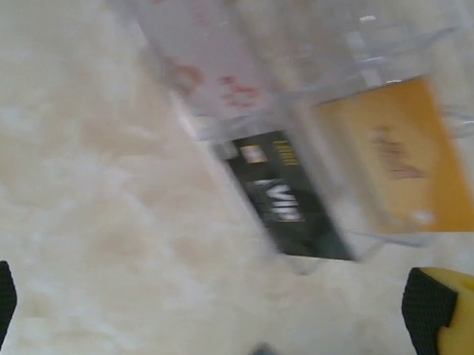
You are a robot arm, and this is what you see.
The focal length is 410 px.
Input: When the orange-gold card near x=393, y=131 and the black card near x=270, y=174 are slid together sideways, which edge of the black card near x=270, y=174 makes contact, right or left?
Output: right
Input: Which half, top or bottom, does the orange-gold card near x=393, y=131 occupy after the frame is given a three-quarter turn anticlockwise?
Output: bottom
